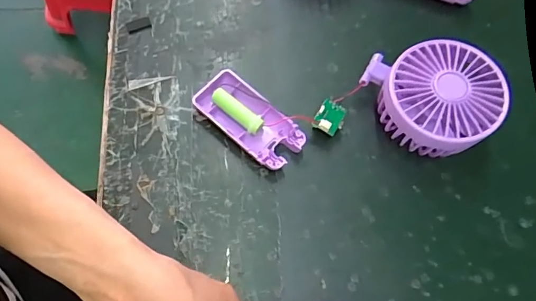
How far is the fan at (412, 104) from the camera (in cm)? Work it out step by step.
Opposite edges: (215, 126), (508, 84)
Actual size ≈ 23.6 cm
Apparent size = √((508 - 215)² + (126 - 84)²) = 296 px
Focal length ≈ 420 px
Distance = focal length · actual size / apparent size = 420 · 23.6 / 296 = 33.5 cm
